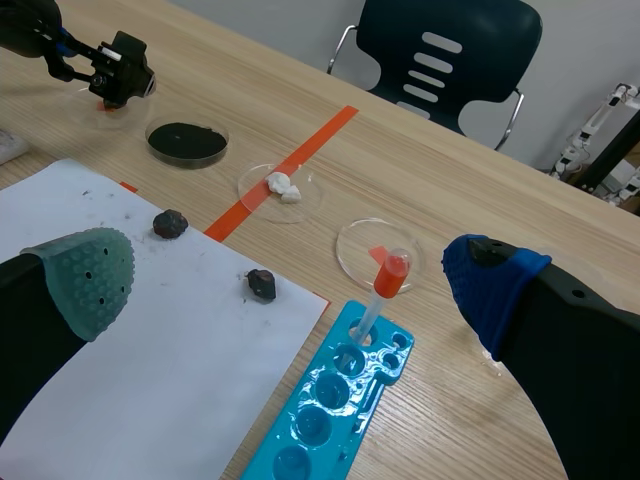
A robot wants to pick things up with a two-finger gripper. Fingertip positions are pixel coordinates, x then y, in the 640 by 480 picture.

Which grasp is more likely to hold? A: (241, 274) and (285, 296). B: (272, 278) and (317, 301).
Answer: A

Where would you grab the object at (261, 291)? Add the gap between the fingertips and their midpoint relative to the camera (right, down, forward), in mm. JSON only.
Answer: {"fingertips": [[234, 284], [287, 291]], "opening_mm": 45, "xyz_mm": [-55, 42, 331]}

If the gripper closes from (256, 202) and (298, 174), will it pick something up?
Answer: Yes

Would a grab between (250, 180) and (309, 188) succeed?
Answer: Yes

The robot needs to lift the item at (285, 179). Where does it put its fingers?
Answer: [[269, 199], [296, 182]]

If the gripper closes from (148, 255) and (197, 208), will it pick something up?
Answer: Yes

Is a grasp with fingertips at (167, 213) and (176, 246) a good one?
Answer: Yes

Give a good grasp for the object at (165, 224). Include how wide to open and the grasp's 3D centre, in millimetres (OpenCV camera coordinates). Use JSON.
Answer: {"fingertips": [[137, 217], [202, 241]], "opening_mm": 64, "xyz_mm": [-140, -8, 351]}

